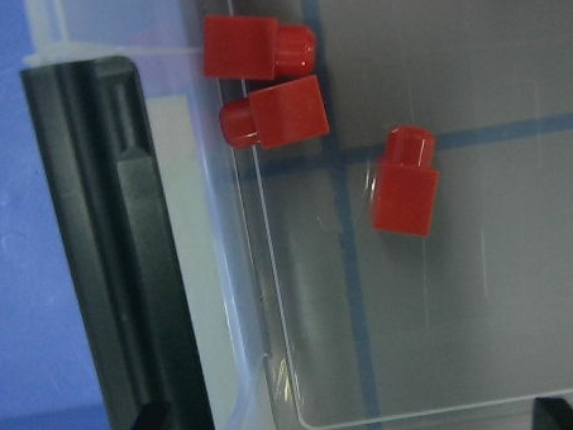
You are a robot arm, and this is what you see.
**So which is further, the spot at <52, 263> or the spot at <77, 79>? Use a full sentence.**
Comparing the spot at <77, 79> and the spot at <52, 263>, the more distant object is the spot at <52, 263>.

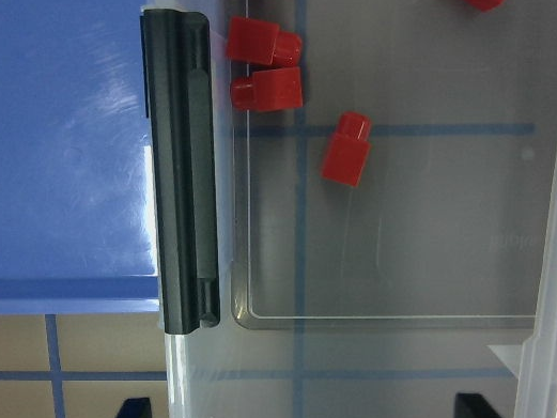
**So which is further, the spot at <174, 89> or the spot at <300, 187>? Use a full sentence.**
Comparing the spot at <300, 187> and the spot at <174, 89>, the more distant object is the spot at <300, 187>.

